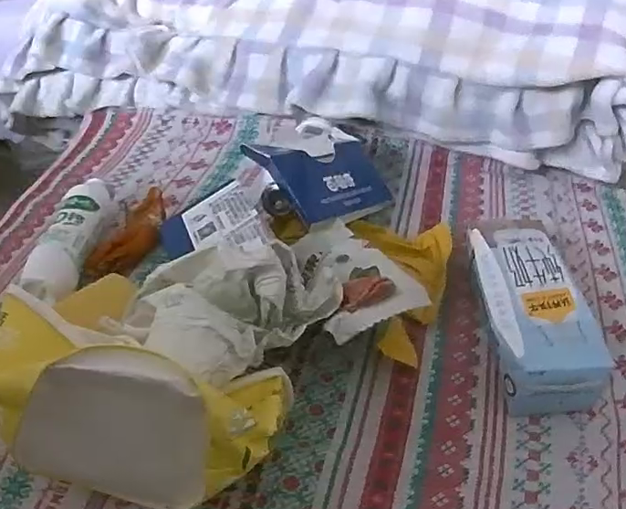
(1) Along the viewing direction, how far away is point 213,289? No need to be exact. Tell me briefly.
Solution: The photo places point 213,289 at a depth of 23 centimetres.
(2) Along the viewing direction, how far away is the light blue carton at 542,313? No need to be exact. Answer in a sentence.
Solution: The photo places the light blue carton at 542,313 at a depth of 26 centimetres.
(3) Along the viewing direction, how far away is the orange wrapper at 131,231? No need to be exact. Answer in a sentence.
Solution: The photo places the orange wrapper at 131,231 at a depth of 34 centimetres.
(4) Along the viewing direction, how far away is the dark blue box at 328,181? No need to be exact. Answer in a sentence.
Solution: The photo places the dark blue box at 328,181 at a depth of 33 centimetres.
